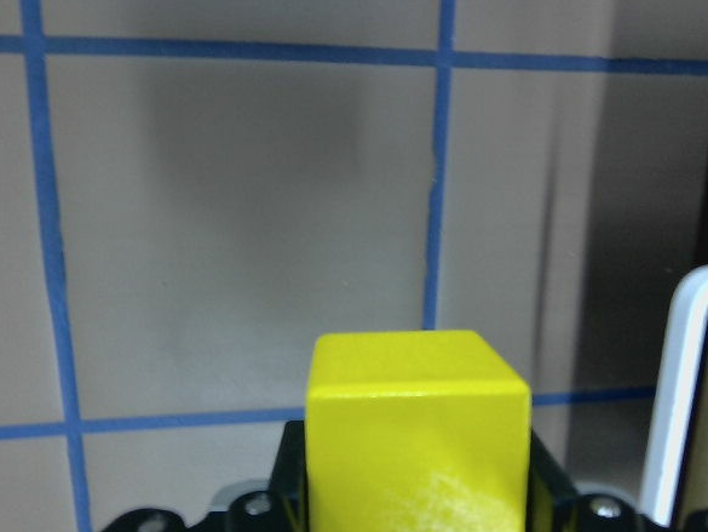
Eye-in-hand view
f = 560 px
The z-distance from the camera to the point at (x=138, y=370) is 36.4 centimetres.
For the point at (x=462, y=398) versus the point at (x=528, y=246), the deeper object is the point at (x=528, y=246).
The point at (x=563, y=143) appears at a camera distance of 37.9 centimetres.
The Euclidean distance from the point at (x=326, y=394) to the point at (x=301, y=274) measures 25.1 centimetres.
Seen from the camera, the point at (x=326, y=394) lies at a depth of 12.0 centimetres.
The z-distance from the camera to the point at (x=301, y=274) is 36.9 centimetres.
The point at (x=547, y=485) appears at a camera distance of 12.1 centimetres.
